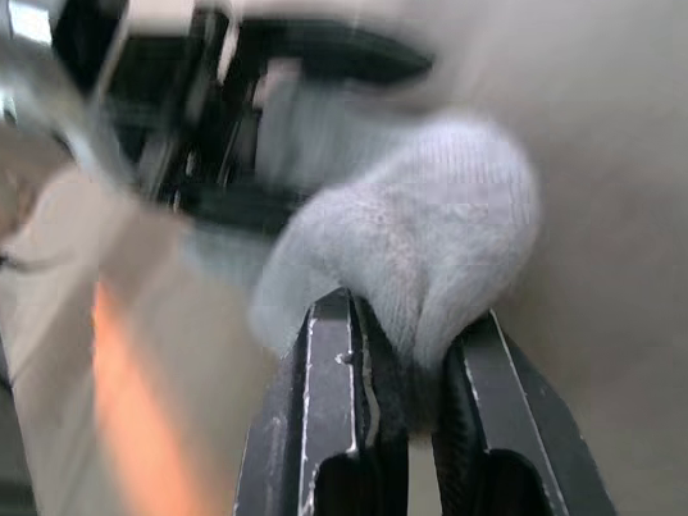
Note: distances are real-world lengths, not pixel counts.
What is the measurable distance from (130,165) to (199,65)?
0.041 meters

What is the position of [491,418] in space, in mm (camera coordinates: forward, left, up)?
(63, -18, -20)

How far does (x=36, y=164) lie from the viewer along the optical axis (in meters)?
0.228

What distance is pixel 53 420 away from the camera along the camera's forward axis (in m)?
0.280

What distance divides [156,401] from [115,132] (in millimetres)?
117

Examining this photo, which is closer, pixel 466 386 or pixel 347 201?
pixel 466 386

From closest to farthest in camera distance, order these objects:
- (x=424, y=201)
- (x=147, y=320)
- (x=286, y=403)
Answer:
1. (x=286, y=403)
2. (x=424, y=201)
3. (x=147, y=320)

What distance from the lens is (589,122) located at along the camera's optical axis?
0.423 ft

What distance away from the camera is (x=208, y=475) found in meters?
0.183

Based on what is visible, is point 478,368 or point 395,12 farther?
point 395,12

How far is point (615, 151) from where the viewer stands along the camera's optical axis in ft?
0.400

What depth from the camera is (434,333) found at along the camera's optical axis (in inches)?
2.79

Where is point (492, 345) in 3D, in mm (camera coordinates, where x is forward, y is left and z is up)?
(70, -21, -12)

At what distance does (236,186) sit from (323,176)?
0.103 feet

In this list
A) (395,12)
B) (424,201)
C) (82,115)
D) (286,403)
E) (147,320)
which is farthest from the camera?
(147,320)

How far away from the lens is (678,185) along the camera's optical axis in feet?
0.361

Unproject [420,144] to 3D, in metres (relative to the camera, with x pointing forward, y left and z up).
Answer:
(0.096, -0.015, 0.022)

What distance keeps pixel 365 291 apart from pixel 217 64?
5.07 inches

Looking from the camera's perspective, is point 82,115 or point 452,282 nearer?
point 452,282

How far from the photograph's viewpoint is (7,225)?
0.234 m

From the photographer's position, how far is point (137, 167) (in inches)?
6.58

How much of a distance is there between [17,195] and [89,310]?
0.298 feet

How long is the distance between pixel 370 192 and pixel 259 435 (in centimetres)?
4.6
